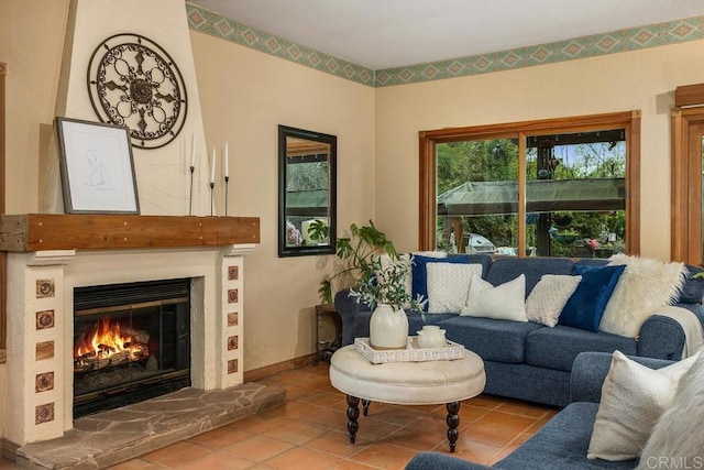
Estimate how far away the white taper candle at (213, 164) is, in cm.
391.0
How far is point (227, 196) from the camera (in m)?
4.270
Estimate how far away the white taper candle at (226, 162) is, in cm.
389.1
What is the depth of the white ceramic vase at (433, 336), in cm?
321.7
